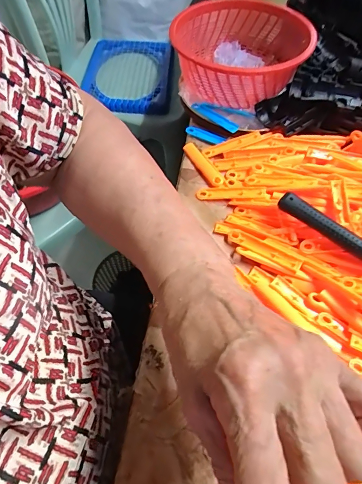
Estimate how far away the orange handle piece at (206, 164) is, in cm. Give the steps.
Edge pixels: (186, 143), (220, 186)
True size ≈ 6.6 cm
Size in pixels = √((220 − 186)² + (186 − 143)²) = 55 px
Focal length ≈ 360 px
Distance = focal length × true size / size in pixels = 360 × 6.6 / 55 = 43.2 cm
